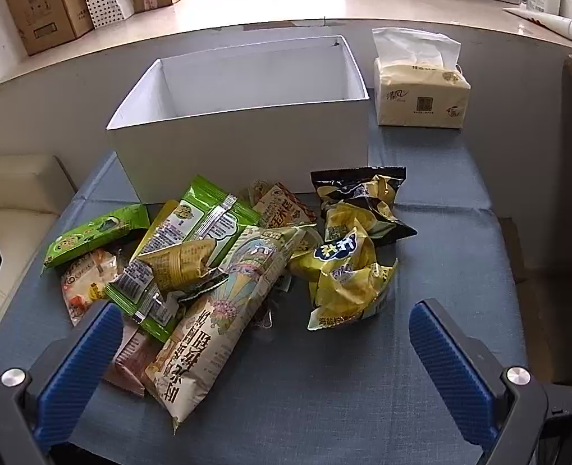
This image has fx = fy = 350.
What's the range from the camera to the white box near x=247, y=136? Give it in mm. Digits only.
345
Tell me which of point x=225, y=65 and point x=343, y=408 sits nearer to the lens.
point x=343, y=408
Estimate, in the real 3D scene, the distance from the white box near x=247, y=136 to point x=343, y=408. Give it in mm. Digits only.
272
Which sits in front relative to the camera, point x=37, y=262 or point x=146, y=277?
point x=146, y=277
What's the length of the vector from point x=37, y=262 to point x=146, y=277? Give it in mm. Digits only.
223
